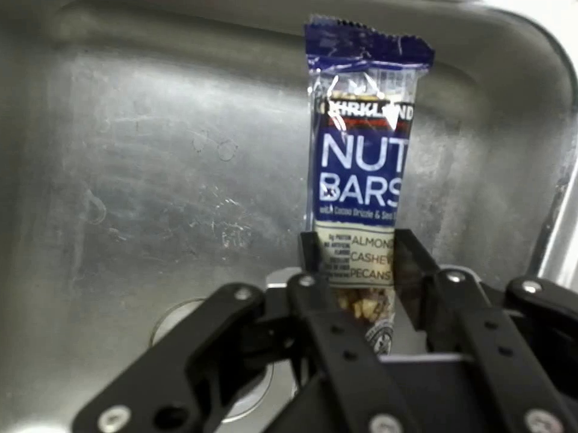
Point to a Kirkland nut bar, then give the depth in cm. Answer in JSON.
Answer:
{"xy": [359, 175], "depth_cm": 15.8}

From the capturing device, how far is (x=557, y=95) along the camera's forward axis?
0.223m

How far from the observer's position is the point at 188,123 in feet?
1.164

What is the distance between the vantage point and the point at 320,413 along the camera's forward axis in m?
0.081

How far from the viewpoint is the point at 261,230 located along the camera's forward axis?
365 mm

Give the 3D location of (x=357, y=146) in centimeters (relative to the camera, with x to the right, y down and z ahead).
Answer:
(2.4, -2.5, 15.6)

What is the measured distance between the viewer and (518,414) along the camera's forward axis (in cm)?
7.3

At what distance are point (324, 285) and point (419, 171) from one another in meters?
0.242

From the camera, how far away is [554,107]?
22.7 cm

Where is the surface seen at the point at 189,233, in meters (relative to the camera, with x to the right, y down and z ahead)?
(-0.085, 0.014, 0.373)

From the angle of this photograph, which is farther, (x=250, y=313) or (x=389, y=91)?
(x=389, y=91)

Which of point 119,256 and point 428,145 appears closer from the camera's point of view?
point 428,145

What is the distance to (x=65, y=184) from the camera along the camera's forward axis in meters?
0.371

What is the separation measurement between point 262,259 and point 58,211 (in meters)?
0.182

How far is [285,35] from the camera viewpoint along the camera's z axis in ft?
1.075

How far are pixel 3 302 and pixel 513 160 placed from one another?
1.338ft

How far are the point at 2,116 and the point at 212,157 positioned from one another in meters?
0.155
